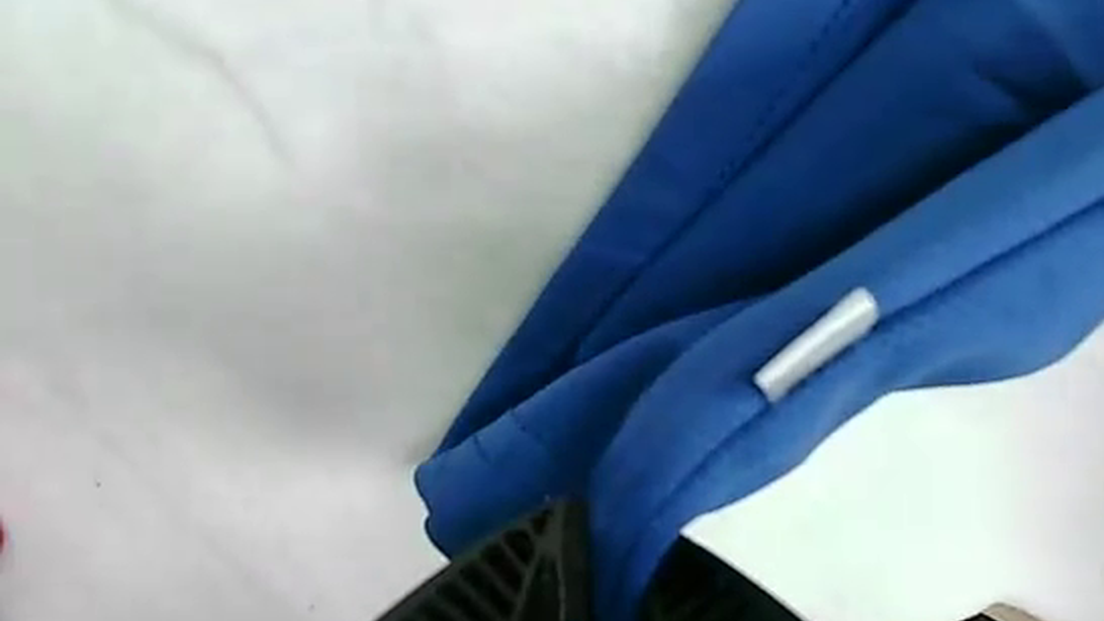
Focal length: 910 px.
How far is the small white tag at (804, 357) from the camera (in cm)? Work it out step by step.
Real size ≈ 1.9 cm
Opposite edges: (762, 394), (874, 298)
Apparent size = √((874 − 762)² + (394 − 298)²) = 148 px
Depth = focal length × real size / apparent size = 910 × 1.9 / 148 = 11.7 cm
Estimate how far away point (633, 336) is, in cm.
14.8
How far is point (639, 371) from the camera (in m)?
0.145
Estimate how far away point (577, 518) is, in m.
0.127
